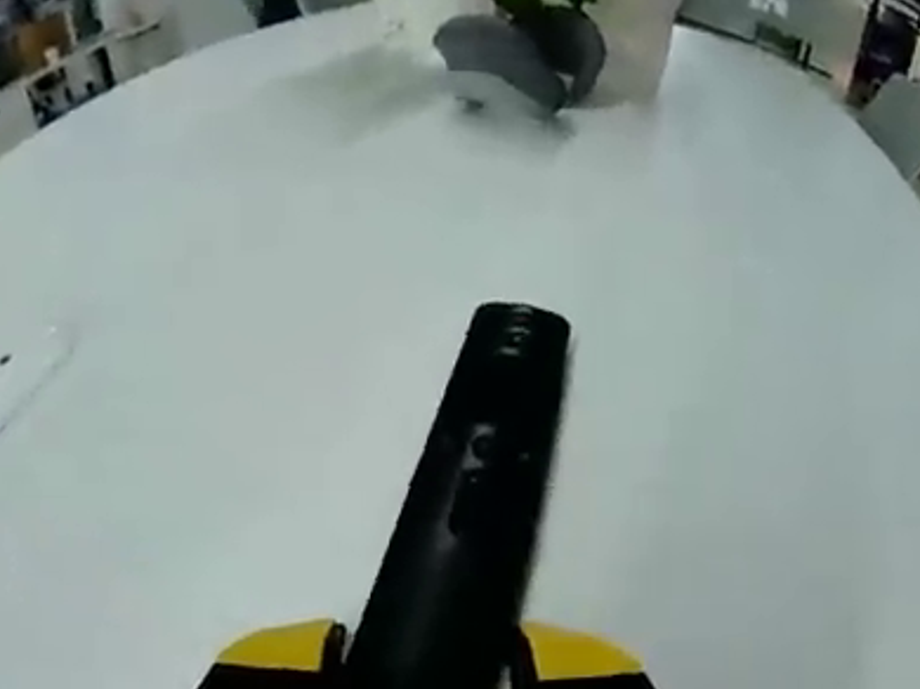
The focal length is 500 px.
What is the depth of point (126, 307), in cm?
22.9
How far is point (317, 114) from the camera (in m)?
0.389
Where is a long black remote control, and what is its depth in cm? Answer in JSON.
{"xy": [432, 647], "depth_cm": 10.4}
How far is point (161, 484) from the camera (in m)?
0.164
